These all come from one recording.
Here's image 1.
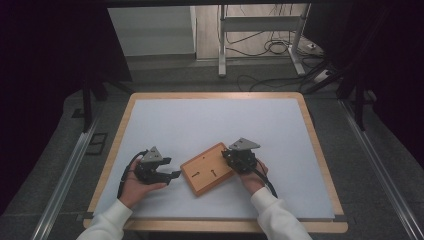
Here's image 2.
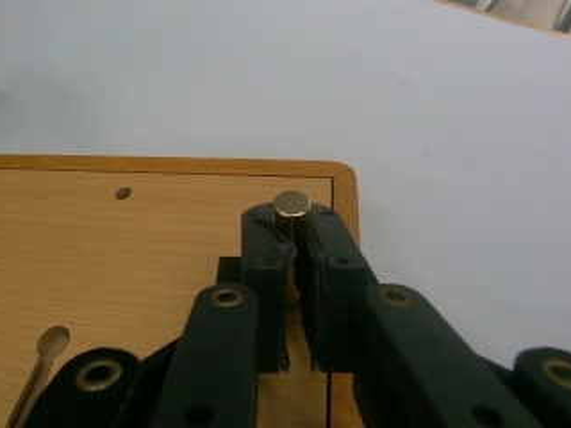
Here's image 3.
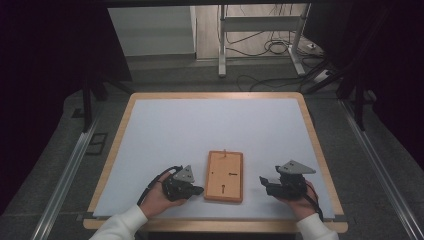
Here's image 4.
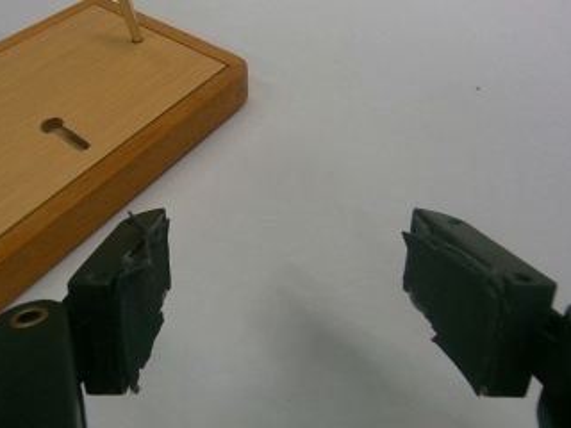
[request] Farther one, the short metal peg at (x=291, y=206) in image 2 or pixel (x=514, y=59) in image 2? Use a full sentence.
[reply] Between pixel (x=514, y=59) in image 2 and the short metal peg at (x=291, y=206) in image 2, the one that lies farther from the camera is pixel (x=514, y=59) in image 2.
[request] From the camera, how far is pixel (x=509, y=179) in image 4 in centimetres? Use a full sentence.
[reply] Along the camera's viewing axis, pixel (x=509, y=179) in image 4 is 18.1 cm out.
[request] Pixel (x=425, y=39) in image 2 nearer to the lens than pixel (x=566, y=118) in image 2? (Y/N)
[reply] N
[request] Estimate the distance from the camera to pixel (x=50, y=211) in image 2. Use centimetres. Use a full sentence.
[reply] The estimated depth of pixel (x=50, y=211) in image 2 from the camera is 13.0 cm.
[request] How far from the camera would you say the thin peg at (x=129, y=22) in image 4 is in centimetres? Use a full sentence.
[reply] The thin peg at (x=129, y=22) in image 4 is at a depth of 18.9 cm.
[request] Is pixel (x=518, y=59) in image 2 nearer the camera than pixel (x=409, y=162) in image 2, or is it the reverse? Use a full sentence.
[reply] Between pixel (x=409, y=162) in image 2 and pixel (x=518, y=59) in image 2, the nearer to the camera turns out to be pixel (x=409, y=162) in image 2.
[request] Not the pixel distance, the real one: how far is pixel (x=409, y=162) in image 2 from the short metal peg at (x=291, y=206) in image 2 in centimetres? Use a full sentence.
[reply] As the crow flies, pixel (x=409, y=162) in image 2 to the short metal peg at (x=291, y=206) in image 2 is 12.8 cm.
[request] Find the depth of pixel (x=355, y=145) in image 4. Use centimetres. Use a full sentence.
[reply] The range from the camera to pixel (x=355, y=145) in image 4 is 18.8 cm.
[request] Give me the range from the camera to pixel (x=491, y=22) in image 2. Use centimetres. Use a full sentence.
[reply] Pixel (x=491, y=22) in image 2 appears at a camera distance of 31.1 cm.
